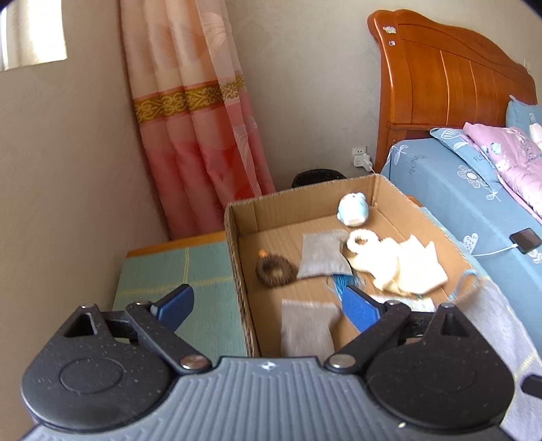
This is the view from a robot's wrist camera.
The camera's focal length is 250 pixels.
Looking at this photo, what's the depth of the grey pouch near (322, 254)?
12.4 in
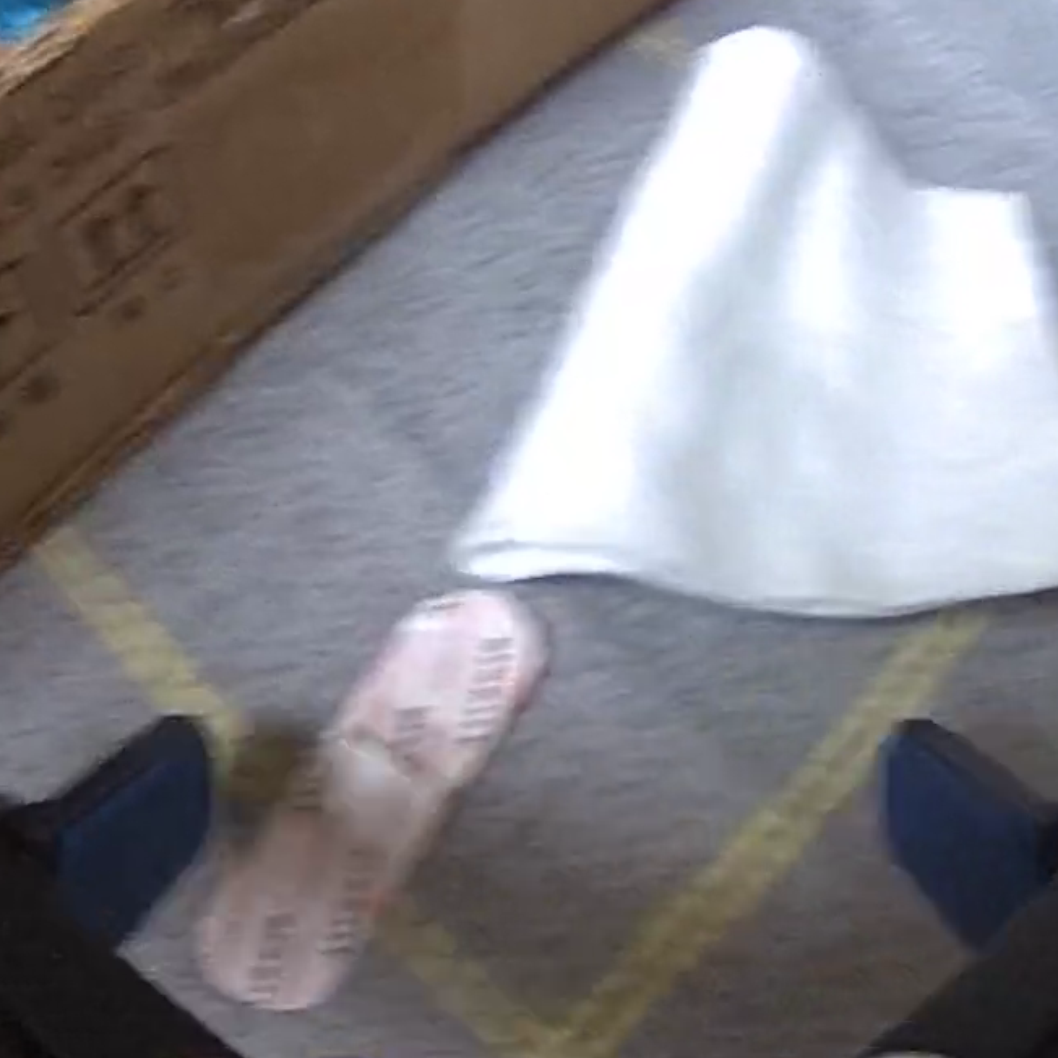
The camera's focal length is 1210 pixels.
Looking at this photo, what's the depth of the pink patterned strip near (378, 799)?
6.5 in
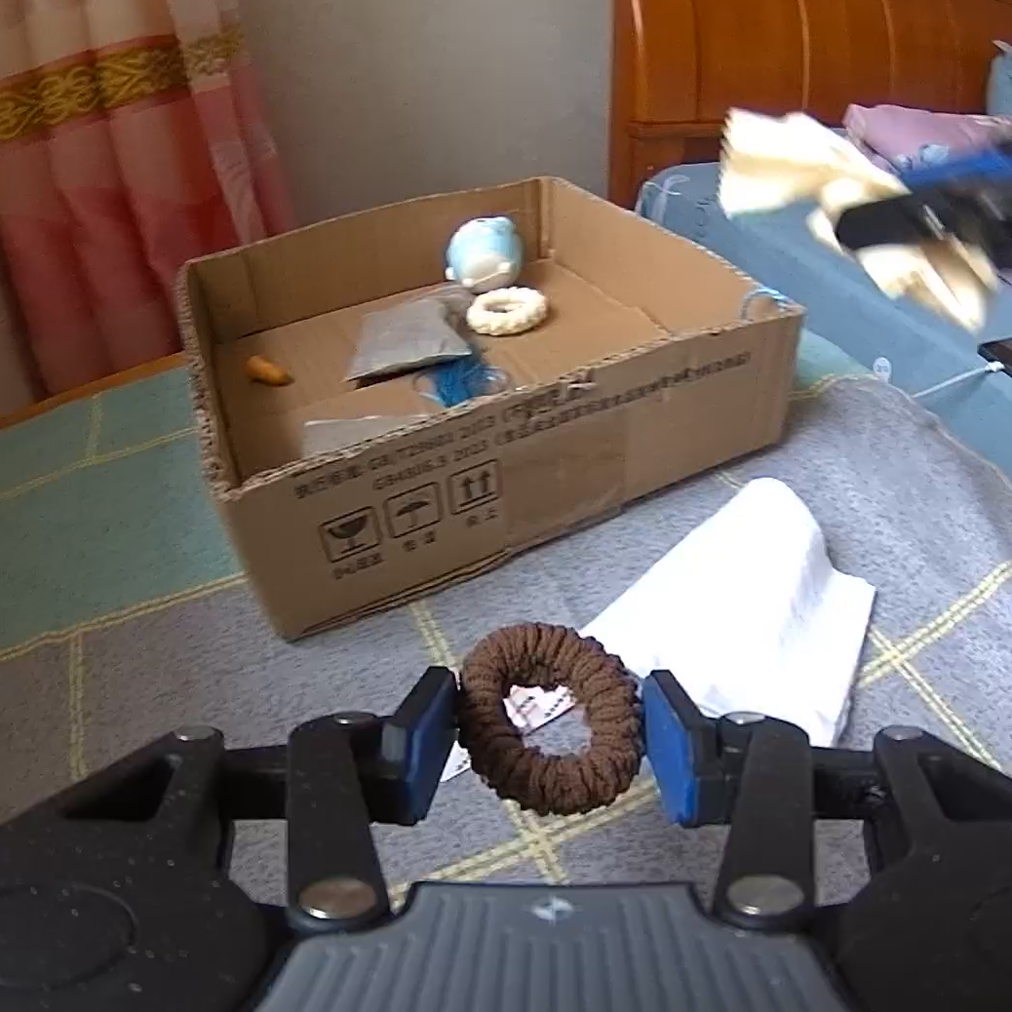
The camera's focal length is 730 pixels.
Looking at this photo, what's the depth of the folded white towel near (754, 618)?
10.0 in
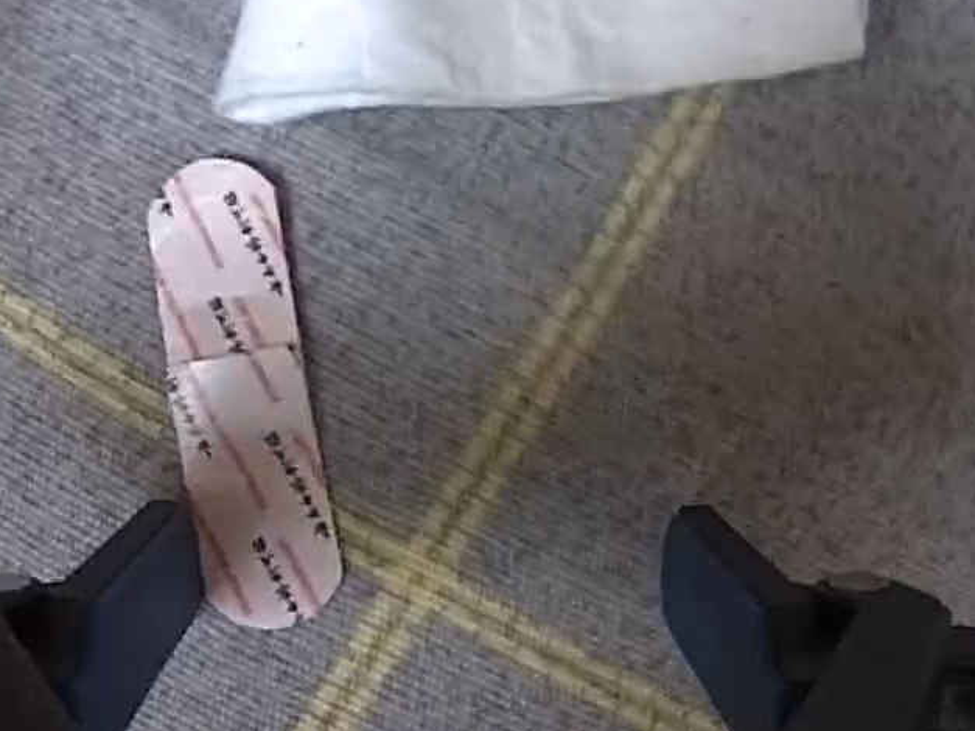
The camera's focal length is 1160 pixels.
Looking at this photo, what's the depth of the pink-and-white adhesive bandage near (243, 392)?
6.7 in
